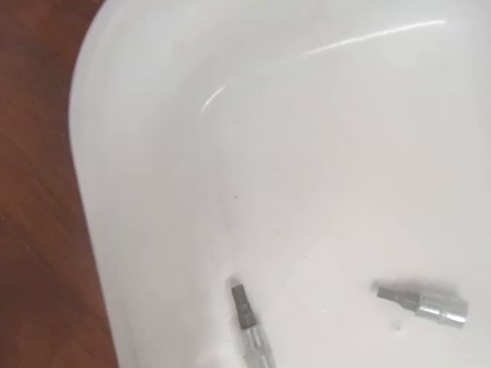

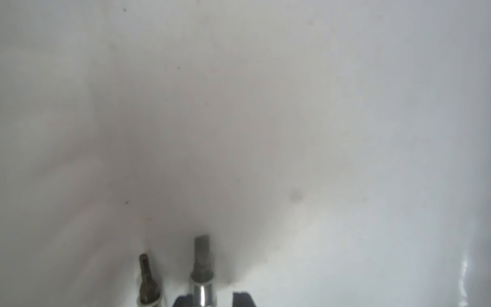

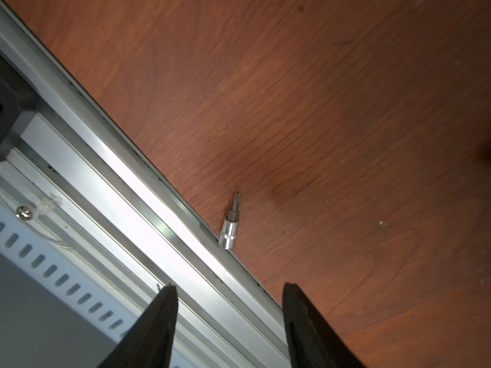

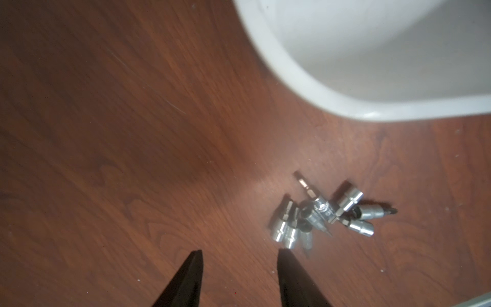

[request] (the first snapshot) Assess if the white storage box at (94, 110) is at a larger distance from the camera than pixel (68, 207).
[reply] no
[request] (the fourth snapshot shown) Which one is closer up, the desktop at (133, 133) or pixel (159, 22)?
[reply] pixel (159, 22)
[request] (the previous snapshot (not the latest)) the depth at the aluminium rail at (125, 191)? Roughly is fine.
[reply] 13 cm
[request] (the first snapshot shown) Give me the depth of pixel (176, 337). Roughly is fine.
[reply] 18 cm
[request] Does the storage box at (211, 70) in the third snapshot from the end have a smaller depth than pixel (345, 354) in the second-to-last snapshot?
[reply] no
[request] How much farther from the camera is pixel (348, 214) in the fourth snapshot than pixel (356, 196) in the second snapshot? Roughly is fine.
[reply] 4 cm
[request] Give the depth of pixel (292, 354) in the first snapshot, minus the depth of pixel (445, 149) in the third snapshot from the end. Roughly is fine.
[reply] 10 cm
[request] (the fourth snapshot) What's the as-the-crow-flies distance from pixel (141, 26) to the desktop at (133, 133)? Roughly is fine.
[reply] 7 cm
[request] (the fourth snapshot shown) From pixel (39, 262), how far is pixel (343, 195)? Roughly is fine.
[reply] 29 cm
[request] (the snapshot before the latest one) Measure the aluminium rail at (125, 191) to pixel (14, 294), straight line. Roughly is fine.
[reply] 13 cm
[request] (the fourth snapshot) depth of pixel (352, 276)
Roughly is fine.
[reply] 17 cm
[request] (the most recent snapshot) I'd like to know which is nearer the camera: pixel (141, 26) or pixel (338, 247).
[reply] pixel (141, 26)
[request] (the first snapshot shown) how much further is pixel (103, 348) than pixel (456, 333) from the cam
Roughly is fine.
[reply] 3 cm
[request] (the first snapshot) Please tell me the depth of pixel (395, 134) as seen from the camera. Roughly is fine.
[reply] 20 cm
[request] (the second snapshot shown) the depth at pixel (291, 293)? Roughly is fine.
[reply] 12 cm
